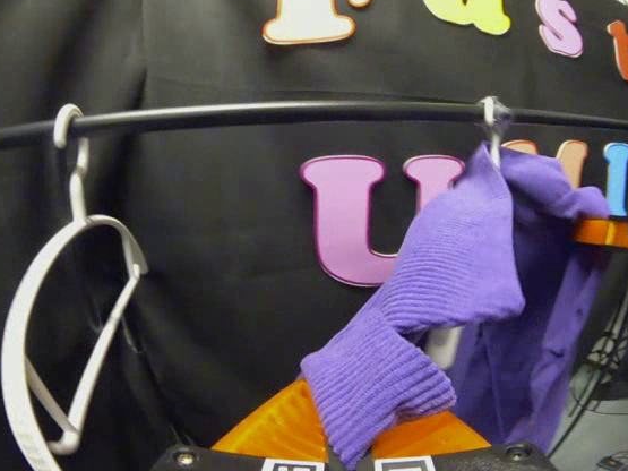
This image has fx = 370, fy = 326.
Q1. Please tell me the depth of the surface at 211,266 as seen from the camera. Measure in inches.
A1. Roughly 23.5 inches

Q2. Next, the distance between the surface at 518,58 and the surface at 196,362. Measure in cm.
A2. Roughly 102.5 centimetres

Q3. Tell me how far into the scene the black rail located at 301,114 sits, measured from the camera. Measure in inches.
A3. Roughly 9.6 inches

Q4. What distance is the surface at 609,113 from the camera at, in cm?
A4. Roughly 76.6 centimetres

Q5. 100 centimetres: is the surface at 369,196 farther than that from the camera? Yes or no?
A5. No

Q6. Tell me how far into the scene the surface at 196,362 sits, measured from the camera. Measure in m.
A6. Roughly 0.615 metres

